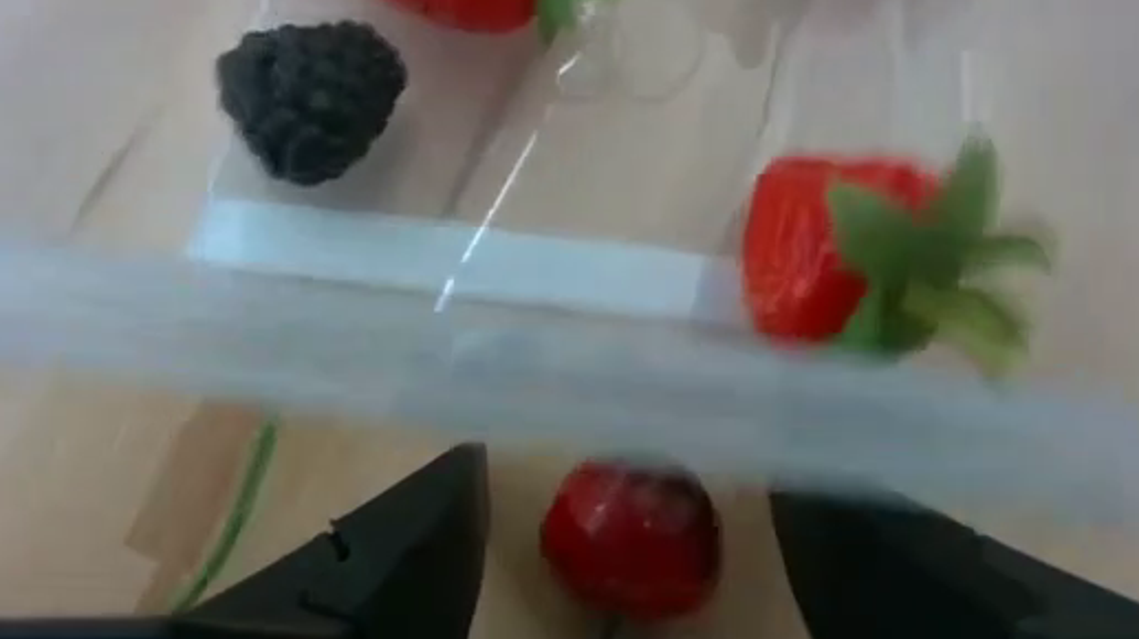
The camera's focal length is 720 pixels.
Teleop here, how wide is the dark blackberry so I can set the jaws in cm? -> 2.9
